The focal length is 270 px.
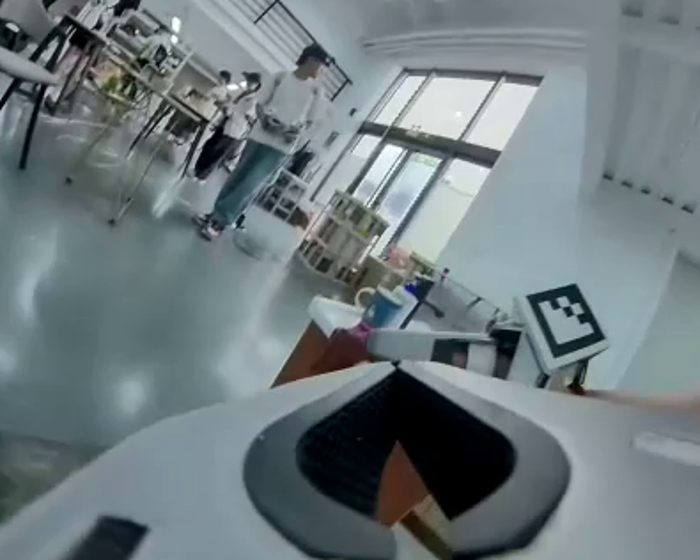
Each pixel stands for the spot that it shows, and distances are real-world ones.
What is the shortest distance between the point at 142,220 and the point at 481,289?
10.316ft

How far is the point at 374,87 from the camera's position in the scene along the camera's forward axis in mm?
5223

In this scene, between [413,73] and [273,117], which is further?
[413,73]

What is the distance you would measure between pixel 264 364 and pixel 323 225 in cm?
215.0

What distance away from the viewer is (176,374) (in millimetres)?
773

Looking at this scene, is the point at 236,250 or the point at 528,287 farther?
the point at 528,287

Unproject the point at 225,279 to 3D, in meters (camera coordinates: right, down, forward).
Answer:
(-0.736, 0.010, 1.554)

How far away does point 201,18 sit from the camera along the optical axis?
3.56 meters

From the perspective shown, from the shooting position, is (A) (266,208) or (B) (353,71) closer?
(A) (266,208)

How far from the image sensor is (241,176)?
6.060 feet

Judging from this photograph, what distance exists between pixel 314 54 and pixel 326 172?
12.981 feet

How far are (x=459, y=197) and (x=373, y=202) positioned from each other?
1613 millimetres

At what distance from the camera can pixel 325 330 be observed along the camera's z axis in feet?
1.84

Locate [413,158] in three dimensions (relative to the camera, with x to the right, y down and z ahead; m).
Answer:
(1.120, -2.171, 4.332)

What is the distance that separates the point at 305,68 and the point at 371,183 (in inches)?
127.82

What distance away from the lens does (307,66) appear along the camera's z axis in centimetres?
166.4

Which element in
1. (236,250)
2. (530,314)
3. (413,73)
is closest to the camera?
(530,314)

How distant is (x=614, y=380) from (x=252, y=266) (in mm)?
3388

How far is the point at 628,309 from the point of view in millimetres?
1819

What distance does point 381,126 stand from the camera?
5.02 metres

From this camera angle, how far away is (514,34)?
105.17 inches

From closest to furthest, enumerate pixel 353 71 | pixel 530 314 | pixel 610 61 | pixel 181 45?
pixel 530 314 → pixel 610 61 → pixel 181 45 → pixel 353 71

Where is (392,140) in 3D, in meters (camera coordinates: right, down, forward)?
(0.794, -2.728, 4.706)
